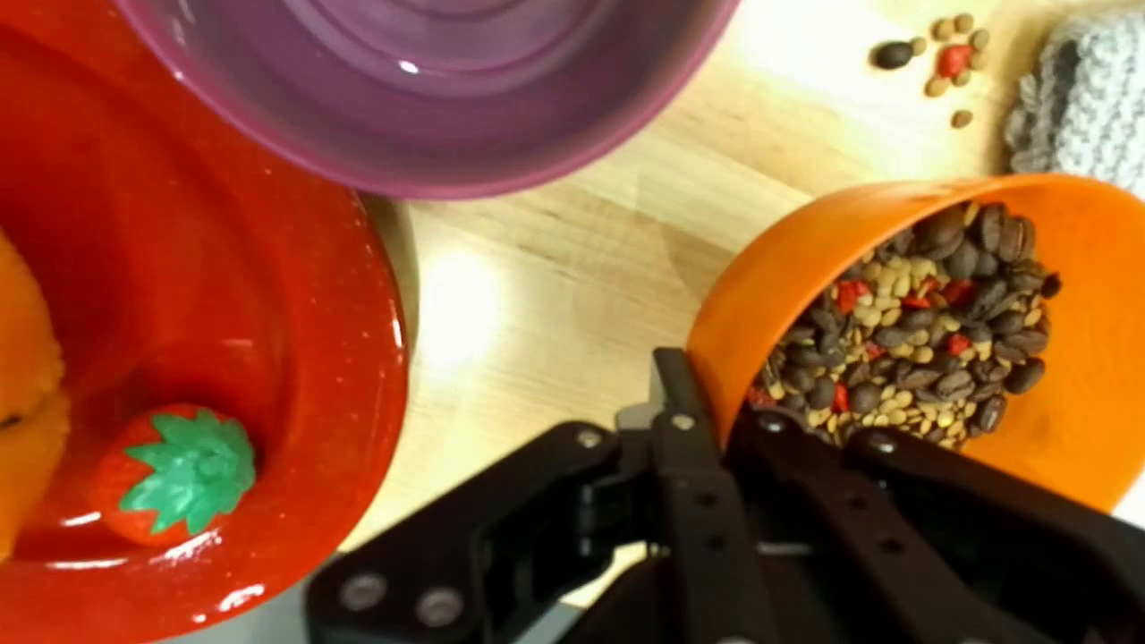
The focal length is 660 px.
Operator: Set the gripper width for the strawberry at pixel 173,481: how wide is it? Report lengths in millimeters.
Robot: 39 mm
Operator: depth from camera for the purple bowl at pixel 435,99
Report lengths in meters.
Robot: 0.165 m
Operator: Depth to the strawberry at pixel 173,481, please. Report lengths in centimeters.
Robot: 19.6 cm
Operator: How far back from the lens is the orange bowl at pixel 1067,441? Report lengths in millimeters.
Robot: 183 mm
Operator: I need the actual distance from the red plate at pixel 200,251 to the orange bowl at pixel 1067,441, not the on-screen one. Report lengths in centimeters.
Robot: 25.7 cm
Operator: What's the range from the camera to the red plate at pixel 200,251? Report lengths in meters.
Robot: 0.199 m
